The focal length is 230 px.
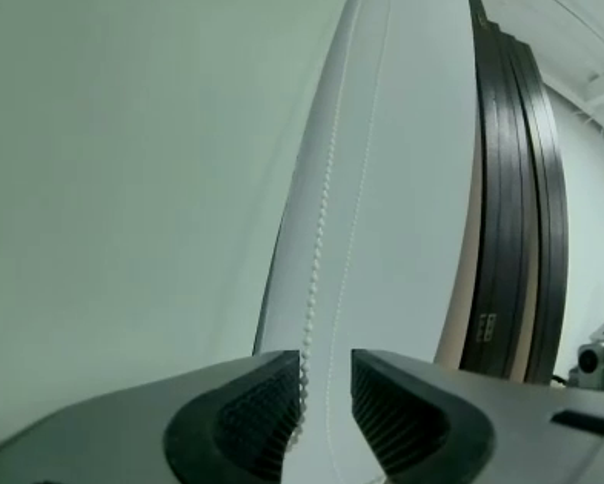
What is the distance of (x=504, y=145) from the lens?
0.400m

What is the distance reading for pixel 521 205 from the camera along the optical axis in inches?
16.05

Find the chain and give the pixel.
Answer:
(321, 223)

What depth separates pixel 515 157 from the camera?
0.406m

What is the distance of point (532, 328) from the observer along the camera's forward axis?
16.64 inches
